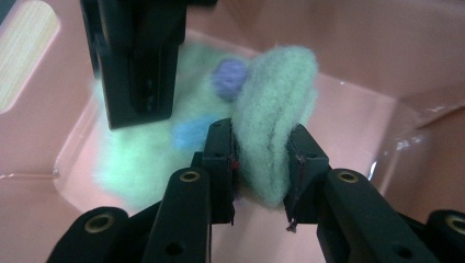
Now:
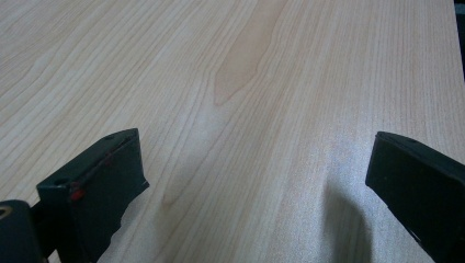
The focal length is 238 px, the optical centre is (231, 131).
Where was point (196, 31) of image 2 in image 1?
out of view
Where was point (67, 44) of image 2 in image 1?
out of view
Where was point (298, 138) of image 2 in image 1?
out of view
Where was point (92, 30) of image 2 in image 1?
out of view
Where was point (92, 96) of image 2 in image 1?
out of view
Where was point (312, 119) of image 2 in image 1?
out of view
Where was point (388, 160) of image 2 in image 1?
on the gripper
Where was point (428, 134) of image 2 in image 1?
out of view
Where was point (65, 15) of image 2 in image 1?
out of view
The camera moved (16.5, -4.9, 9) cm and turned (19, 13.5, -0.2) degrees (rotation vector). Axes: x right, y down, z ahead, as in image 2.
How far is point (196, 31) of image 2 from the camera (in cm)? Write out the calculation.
Match in image 1: out of view, so can't triangulate
Depth: about 16.6 cm
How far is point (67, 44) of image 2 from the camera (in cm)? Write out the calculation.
Match in image 1: out of view, so can't triangulate
Depth: about 16.5 cm
